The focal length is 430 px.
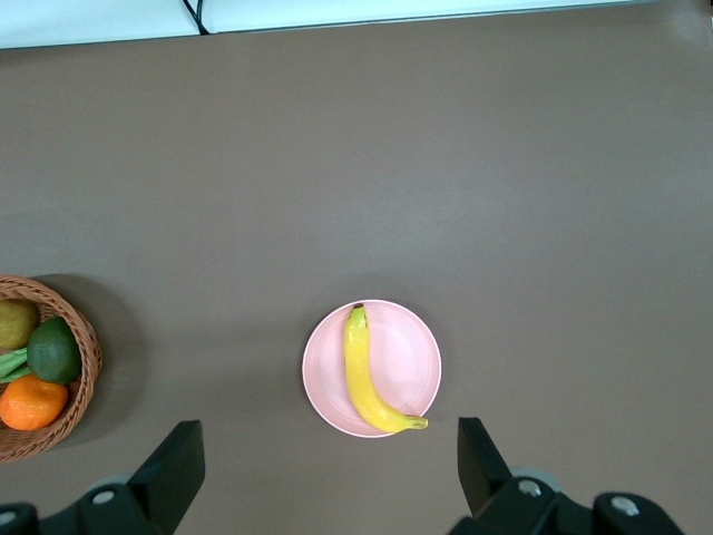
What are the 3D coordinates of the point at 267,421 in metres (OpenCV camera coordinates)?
(-0.134, 0.224, 0.631)

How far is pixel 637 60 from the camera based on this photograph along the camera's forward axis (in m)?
0.63

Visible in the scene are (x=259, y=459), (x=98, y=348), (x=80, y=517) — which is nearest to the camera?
(x=80, y=517)

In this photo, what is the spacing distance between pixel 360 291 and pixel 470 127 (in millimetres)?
289

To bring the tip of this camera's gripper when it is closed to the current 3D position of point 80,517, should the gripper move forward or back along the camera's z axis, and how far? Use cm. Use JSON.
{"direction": "back", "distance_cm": 6.7}

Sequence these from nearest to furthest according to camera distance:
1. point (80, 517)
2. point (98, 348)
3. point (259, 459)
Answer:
point (80, 517), point (98, 348), point (259, 459)

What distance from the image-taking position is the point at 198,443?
144 mm

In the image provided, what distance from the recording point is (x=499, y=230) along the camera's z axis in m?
0.63

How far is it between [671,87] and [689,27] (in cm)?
9.1

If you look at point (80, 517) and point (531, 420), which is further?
point (531, 420)

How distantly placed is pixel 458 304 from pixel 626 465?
352 mm

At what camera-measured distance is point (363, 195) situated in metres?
0.63

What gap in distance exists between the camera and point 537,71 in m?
0.63

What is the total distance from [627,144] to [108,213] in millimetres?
769

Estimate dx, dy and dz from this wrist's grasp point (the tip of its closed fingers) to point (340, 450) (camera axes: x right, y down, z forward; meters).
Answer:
(-0.017, 0.208, 0.470)

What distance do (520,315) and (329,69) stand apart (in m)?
0.46

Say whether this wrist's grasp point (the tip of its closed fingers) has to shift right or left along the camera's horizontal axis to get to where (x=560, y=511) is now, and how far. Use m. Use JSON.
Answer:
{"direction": "right", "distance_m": 0.058}

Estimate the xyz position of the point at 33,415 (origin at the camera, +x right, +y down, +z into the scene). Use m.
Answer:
(-0.420, 0.188, 0.552)

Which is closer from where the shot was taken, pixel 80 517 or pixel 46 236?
pixel 80 517

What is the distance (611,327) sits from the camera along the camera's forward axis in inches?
25.05

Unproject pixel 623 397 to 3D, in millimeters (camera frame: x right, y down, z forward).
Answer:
(395, 191, 638)

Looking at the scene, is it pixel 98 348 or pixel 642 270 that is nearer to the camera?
pixel 98 348

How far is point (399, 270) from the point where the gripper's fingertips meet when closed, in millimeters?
475

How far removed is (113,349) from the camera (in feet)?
2.05

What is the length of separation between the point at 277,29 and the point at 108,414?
0.61m

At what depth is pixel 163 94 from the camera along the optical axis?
621 mm

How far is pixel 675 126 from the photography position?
63.3 cm
